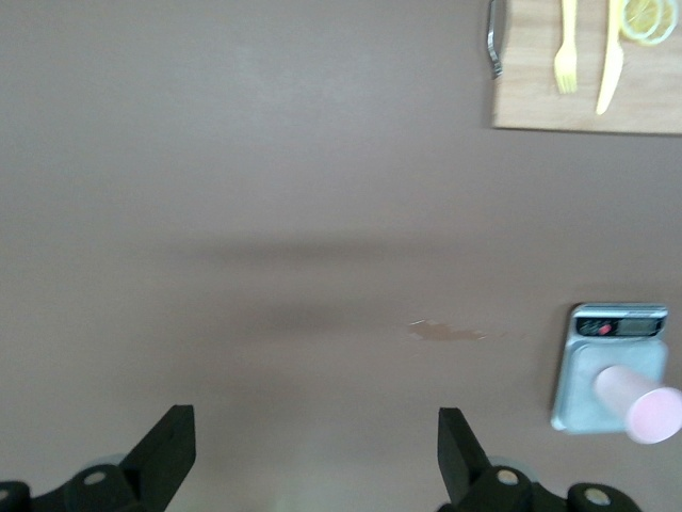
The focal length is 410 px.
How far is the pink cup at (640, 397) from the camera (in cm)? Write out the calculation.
Actual size: about 7.0 cm
Endpoints: (626, 430), (649, 380)
Apparent size = sqrt((649 - 626)^2 + (430 - 380)^2) = 55 px
Depth = focal length * actual size / apparent size = 410 * 7.0 / 55 = 52.2 cm
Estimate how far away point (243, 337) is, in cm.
56.6
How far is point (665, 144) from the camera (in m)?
0.555
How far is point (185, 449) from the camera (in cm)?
14.5
